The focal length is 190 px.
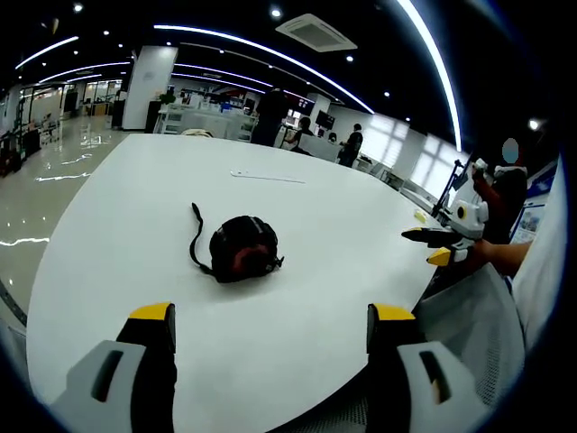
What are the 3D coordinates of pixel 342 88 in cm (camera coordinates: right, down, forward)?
(191.2, -414.4, 467.3)

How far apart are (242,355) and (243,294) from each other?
8.6cm

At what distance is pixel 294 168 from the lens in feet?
2.968

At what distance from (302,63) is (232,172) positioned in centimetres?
537.5

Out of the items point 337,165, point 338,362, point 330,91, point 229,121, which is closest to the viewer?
point 338,362

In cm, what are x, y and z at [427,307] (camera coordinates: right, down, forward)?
(32.2, 19.0, 29.1)

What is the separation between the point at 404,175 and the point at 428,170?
0.868 meters

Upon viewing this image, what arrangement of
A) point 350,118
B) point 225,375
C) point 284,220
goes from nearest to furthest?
point 225,375 → point 284,220 → point 350,118

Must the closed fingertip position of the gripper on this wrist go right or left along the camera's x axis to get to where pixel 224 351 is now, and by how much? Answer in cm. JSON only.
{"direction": "left", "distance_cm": 6.3}

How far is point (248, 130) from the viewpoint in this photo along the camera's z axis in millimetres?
3118

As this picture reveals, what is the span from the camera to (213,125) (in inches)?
44.89

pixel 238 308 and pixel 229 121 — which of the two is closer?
pixel 238 308

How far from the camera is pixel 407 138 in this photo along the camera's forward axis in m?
4.790

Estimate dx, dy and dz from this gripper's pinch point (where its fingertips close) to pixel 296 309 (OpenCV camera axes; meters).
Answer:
(0.017, 0.062, 0.121)

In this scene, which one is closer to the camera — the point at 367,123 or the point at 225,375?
the point at 225,375

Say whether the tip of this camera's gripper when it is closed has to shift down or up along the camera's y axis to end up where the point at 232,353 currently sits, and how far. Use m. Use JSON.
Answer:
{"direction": "down", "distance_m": 0.080}

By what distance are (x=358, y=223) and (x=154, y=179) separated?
0.608m

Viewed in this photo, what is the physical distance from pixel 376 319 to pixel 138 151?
807mm

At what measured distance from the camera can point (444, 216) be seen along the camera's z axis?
1.591m

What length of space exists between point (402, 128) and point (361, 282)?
6.818 m

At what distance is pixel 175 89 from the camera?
461.4 centimetres

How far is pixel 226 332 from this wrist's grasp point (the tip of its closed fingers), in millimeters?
111

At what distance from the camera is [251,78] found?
5182 millimetres

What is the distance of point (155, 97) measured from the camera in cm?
328.2

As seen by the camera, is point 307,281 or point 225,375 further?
point 307,281

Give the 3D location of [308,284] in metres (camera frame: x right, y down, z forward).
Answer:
(0.043, 0.100, 0.285)

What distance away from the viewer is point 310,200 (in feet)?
1.951
